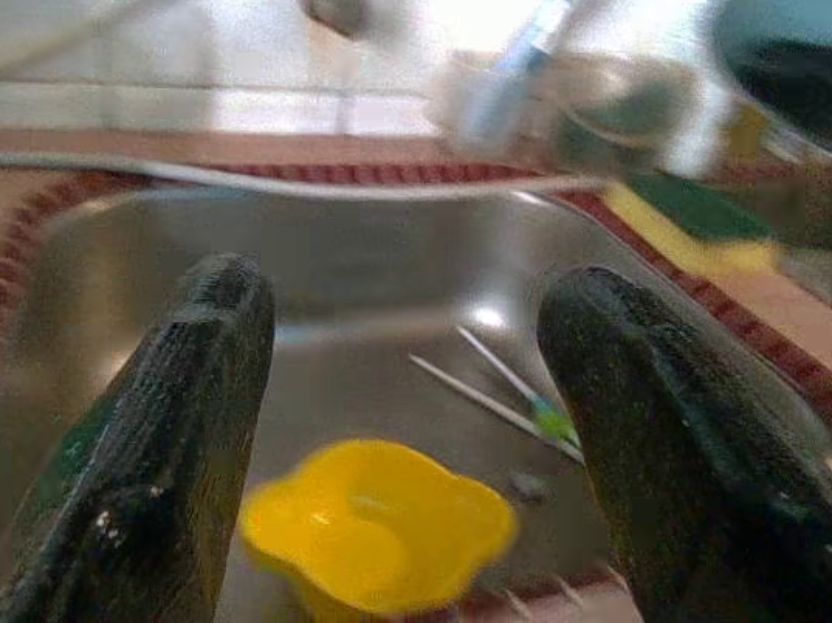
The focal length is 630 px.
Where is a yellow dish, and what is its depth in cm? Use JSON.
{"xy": [371, 529], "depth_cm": 36.4}
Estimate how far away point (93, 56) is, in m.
0.453
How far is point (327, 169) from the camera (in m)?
0.481
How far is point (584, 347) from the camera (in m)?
0.092
